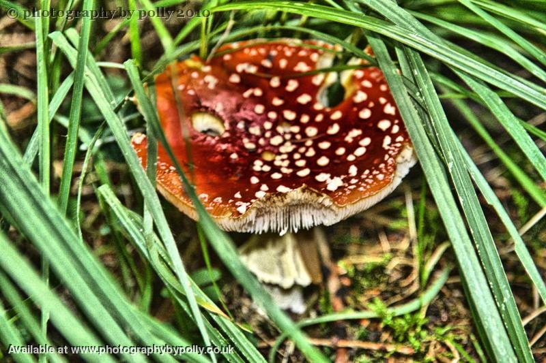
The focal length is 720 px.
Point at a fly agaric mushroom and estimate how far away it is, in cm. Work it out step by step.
Pixel: (278, 141)
Edge pixels: (134, 135), (415, 159)
Size in pixels = √((415 - 134)² + (159 - 135)²) = 282 px
True size ≈ 13.0 cm
Depth = focal length · true size / size in pixels = 720 · 13.0 / 282 = 33.2 cm
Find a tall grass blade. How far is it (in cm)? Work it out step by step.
Pixel: (450, 215)
Edge pixels: (370, 35), (507, 359)
Size in pixels = √((507 - 370)² + (359 - 35)²) = 352 px
True size ≈ 12.2 cm
Depth = focal length · true size / size in pixels = 720 · 12.2 / 352 = 25.0 cm
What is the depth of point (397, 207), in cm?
41.3
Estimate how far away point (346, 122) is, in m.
0.336
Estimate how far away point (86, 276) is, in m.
0.230
